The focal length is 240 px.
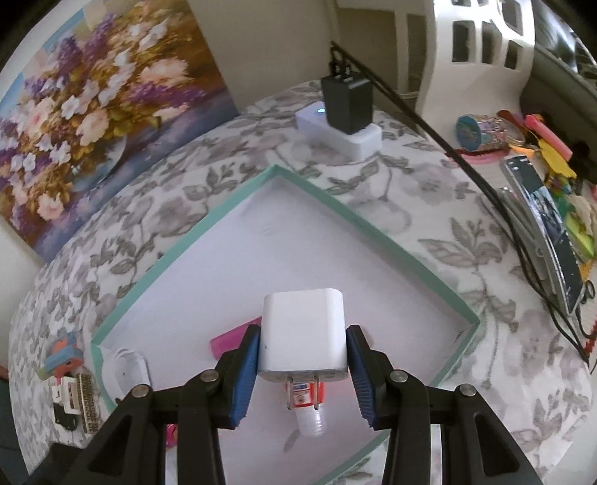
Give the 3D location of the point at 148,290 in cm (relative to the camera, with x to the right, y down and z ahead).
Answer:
(-15.4, 4.6, 20.8)

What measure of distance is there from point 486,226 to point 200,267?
291 millimetres

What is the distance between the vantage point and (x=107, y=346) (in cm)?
19.1

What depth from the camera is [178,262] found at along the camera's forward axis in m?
0.219

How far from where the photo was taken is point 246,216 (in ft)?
0.791

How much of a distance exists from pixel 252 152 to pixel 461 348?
1.044 feet

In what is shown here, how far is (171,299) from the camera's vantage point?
0.211 metres

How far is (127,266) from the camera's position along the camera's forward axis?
254 millimetres

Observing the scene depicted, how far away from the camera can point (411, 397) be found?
0.059 m

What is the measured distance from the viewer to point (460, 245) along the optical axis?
183 mm

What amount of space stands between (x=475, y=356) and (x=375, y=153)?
0.778 feet

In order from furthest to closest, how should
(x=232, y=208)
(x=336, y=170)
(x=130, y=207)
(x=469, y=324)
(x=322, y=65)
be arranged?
(x=322, y=65) > (x=130, y=207) > (x=336, y=170) > (x=232, y=208) > (x=469, y=324)

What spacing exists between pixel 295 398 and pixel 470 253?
18.9 centimetres

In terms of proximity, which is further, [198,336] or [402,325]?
[198,336]

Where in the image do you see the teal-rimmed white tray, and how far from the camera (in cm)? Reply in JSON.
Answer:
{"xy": [357, 221], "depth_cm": 18.8}

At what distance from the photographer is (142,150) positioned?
348mm

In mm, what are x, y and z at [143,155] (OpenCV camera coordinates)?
(-282, -168, 353)

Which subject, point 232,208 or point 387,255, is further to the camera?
point 232,208
